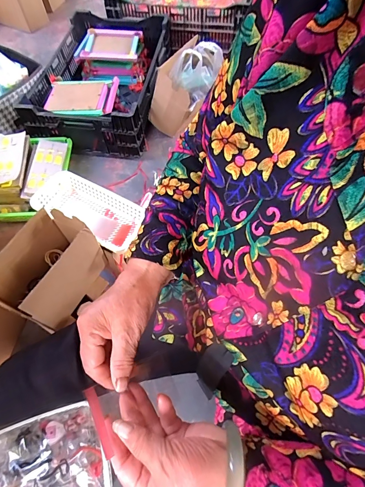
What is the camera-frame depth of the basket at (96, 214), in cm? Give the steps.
Edge pixels: (43, 184), (136, 235)
Physical size parallel to the image plane ≈ 26.1 cm
Apparent size = √((136 − 43)² + (235 − 184)²) = 106 px
Focal length ≈ 300 px
Depth = focal length × physical size ÷ apparent size = 300 × 26.1 ÷ 106 = 73.9 cm
